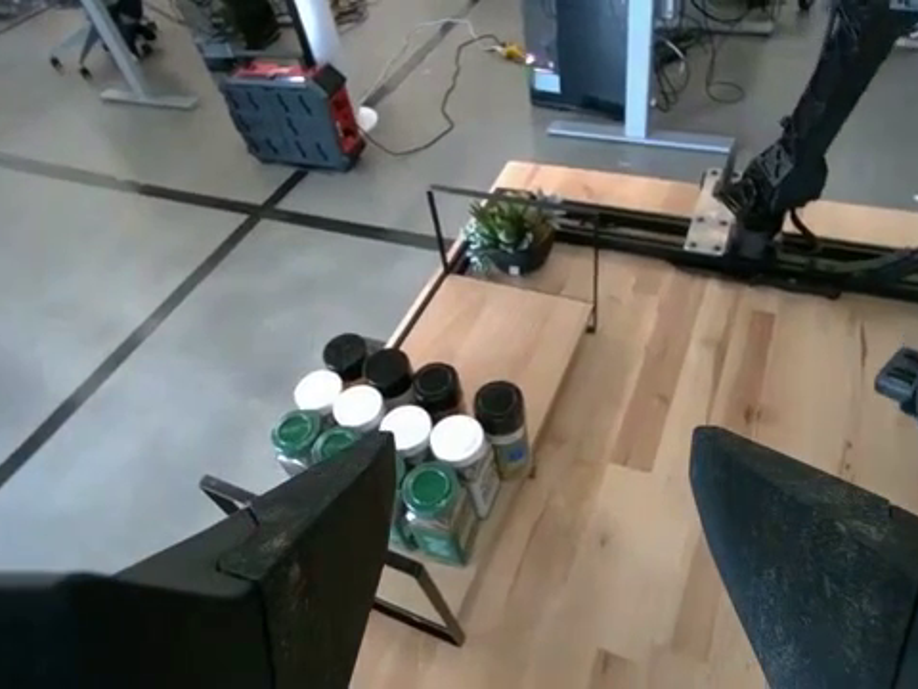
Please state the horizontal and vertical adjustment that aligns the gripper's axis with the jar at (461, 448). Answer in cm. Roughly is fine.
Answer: Left by 3cm, down by 19cm.
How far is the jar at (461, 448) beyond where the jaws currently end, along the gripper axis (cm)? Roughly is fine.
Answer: 35cm.
